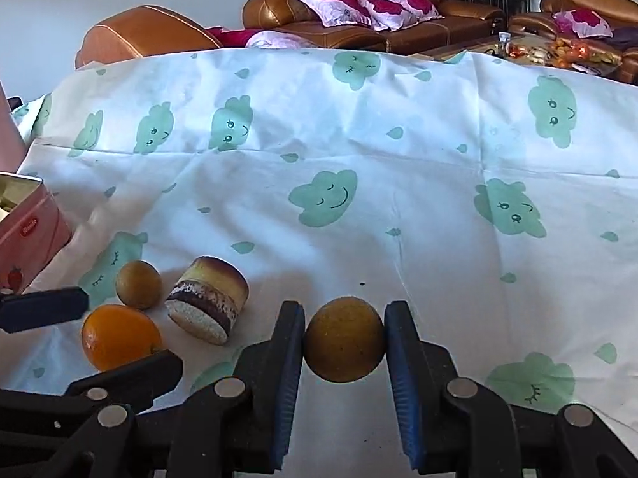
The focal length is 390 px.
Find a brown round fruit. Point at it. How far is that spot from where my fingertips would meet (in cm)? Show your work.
Where the fingertips would meet: pixel (344, 320), depth ≈ 12.9 cm
Brown round fruit: pixel (344, 338), depth ≈ 10.6 cm
Ahead = object depth − fingertip depth = 10.6 − 12.9 = -2.3 cm
Right of the fingertips ≈ 0.0 cm
Down from the fingertips ≈ -0.1 cm
Distance = √(ahead² + right² + down²) = √((-2.3)² + 0.0² + (-0.1)²) = 2.3 cm
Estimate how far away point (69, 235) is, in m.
0.241
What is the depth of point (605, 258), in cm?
19.8
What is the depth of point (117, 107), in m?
0.369
